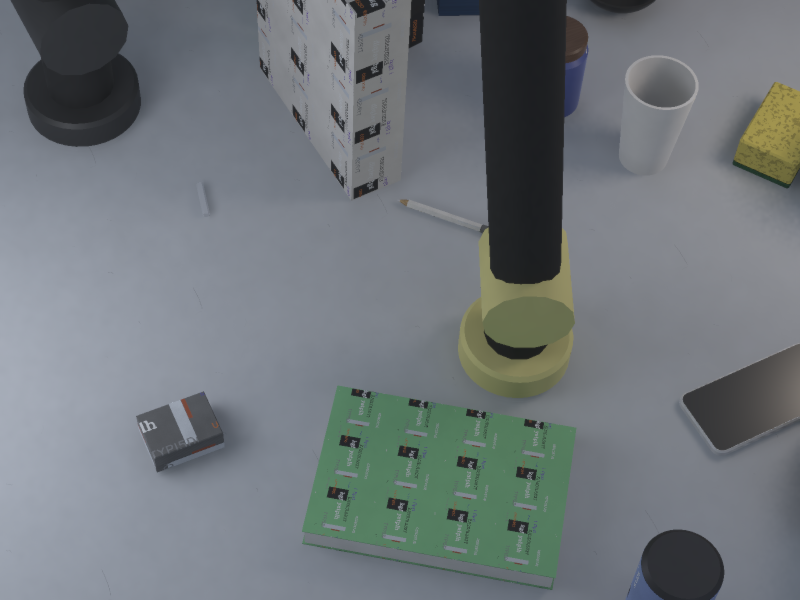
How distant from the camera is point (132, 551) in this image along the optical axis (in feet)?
4.46

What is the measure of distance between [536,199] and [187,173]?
0.48 meters

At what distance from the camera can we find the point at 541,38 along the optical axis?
3.631 ft

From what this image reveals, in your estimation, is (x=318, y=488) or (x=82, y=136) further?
(x=82, y=136)

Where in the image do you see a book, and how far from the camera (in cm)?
[441,487], 138.0 cm

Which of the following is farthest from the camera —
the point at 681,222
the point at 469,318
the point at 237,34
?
the point at 237,34

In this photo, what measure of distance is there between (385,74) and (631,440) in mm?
409

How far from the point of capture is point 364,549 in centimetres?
136.0

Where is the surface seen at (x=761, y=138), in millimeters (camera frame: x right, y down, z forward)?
(371, -166, 1607)

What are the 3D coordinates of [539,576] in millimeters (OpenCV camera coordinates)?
(119, 237, 1341)

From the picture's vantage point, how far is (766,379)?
1.48m

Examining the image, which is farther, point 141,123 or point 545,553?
point 141,123

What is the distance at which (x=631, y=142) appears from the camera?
158.9cm

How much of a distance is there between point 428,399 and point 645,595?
1.009ft

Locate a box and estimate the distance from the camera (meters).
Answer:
(180, 431), 1.400 meters

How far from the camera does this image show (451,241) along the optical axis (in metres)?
1.57

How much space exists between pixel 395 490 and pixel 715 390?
32.4cm

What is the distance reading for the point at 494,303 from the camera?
1.35 metres

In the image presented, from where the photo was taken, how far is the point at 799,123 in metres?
1.62
